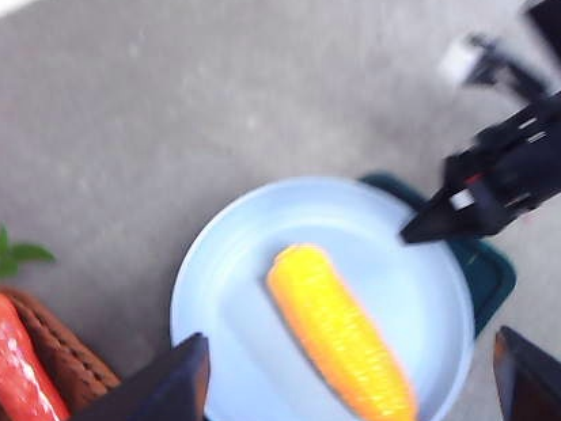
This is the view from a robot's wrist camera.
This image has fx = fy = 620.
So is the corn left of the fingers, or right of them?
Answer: left
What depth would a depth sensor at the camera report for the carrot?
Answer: 365 millimetres
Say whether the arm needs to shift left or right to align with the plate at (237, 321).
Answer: left
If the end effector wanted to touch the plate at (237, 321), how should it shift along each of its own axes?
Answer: 88 millimetres left, 176 millimetres down, 295 millimetres forward
